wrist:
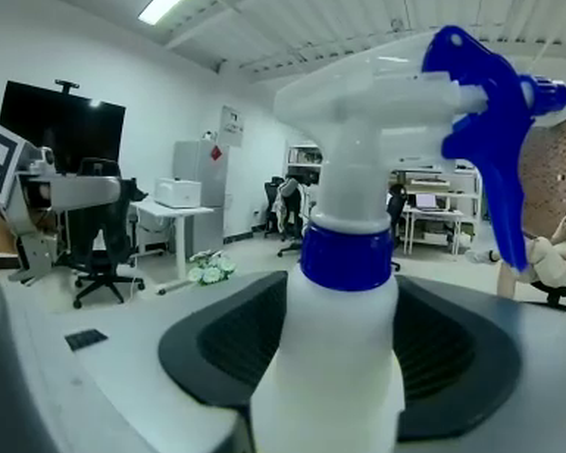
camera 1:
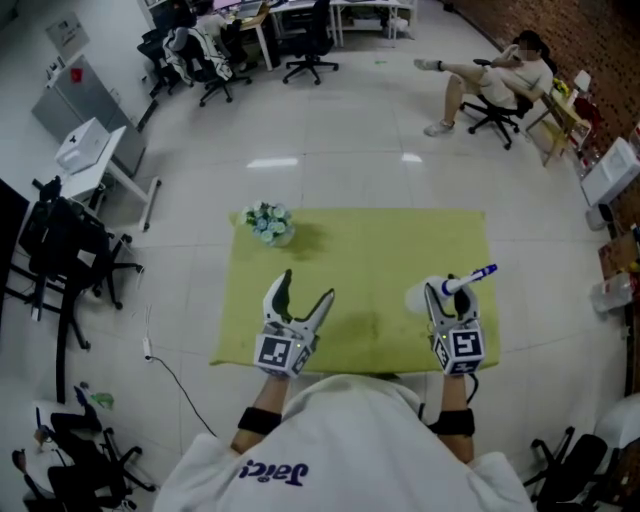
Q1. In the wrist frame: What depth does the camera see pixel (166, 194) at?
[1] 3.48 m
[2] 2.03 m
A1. 2

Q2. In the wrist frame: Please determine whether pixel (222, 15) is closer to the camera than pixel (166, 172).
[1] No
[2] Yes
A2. 2

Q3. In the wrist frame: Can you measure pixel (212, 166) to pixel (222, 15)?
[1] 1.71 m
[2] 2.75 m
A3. 1

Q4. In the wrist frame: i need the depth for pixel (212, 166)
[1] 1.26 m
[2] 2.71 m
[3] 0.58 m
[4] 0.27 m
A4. 2

